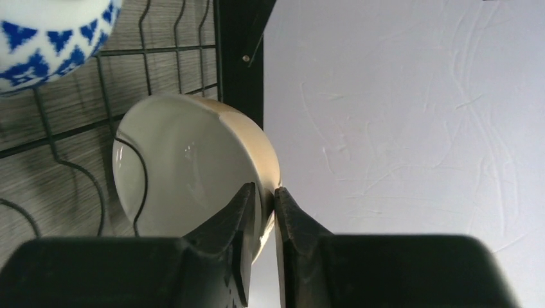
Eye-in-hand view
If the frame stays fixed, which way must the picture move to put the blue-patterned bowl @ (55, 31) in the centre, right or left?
Right.
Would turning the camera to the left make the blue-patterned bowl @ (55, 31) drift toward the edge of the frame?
No.
